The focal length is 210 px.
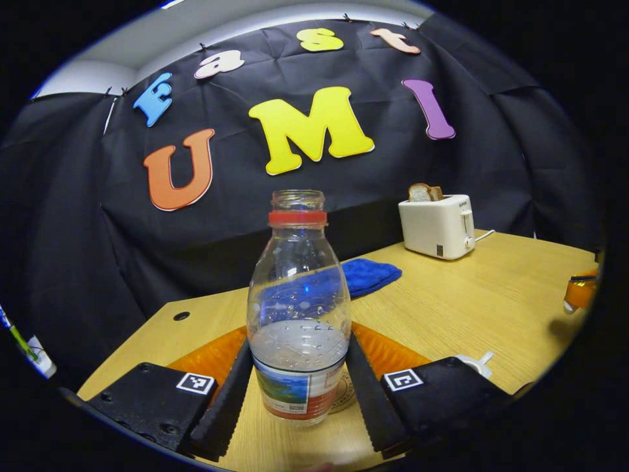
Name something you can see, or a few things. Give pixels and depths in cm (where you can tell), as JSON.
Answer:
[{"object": "table", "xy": [472, 301], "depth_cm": 26.0}, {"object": "round coaster", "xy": [344, 392], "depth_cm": 15.6}, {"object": "water bottle", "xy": [299, 314]}]

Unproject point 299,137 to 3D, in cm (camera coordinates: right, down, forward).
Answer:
(-4.0, -32.3, 54.6)

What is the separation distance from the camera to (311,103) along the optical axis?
1.756 ft

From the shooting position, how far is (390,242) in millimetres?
644

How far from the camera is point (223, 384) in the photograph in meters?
0.07

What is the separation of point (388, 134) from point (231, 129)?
1.607 ft

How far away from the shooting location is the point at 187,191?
0.55 m

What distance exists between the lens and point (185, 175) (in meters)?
0.55

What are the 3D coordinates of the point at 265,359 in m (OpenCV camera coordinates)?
(-0.026, 0.078, 0.095)

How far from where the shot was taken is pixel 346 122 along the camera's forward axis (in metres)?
0.55

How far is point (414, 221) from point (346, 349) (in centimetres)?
47.4

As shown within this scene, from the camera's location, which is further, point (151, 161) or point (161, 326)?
point (151, 161)

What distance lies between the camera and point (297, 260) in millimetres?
101

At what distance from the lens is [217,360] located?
8.8cm

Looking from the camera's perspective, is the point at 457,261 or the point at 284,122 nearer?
the point at 457,261

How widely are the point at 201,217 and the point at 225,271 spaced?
198 mm

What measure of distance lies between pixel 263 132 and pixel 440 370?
0.67 m

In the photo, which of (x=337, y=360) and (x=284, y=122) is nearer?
(x=337, y=360)
